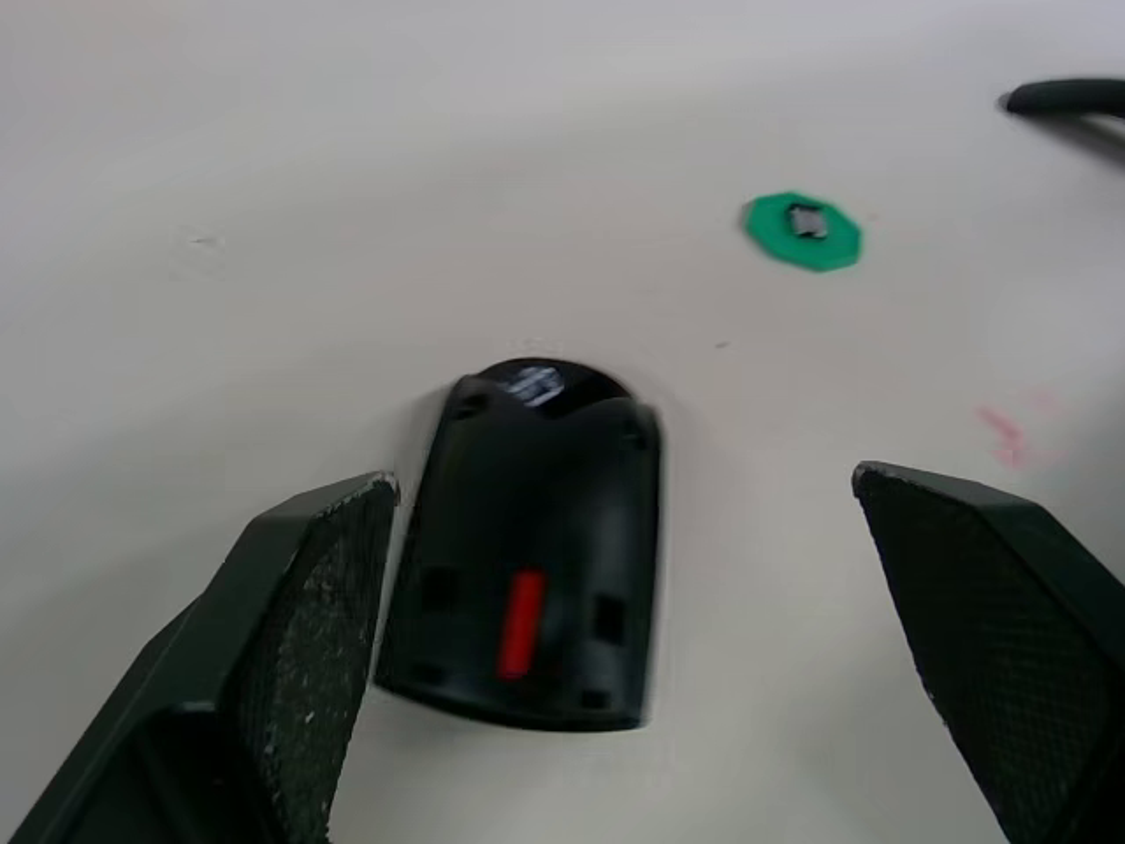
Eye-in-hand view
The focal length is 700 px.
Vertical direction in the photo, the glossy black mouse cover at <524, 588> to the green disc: up.
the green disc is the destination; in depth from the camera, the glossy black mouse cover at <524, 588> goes farther
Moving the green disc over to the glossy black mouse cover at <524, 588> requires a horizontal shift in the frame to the left.
